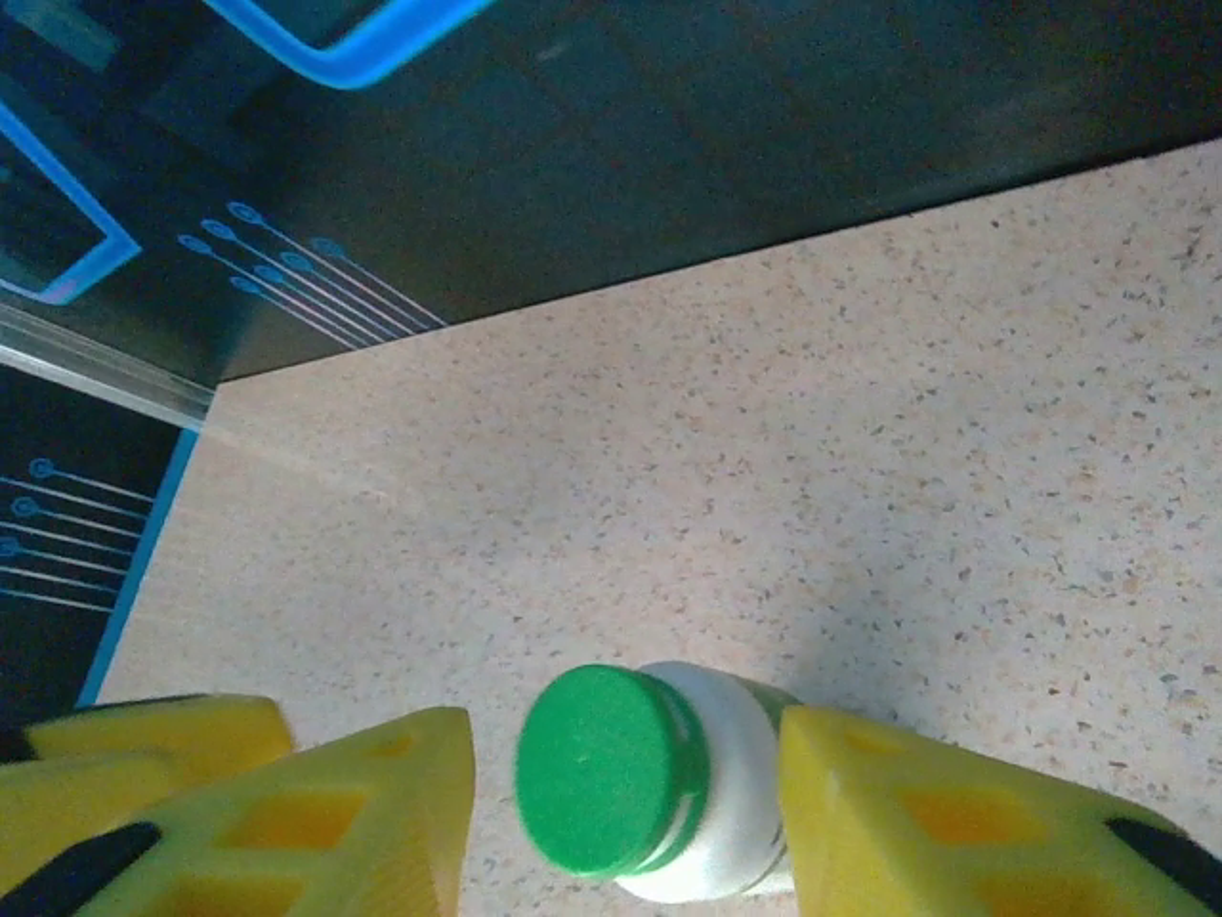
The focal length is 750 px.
[request] For a two-finger grasp, how wide is the green cap near column 613, row 753?
1. 2.0 centimeters 2. 0.5 centimeters 3. 1.0 centimeters 4. 4.1 centimeters
[reply] 4
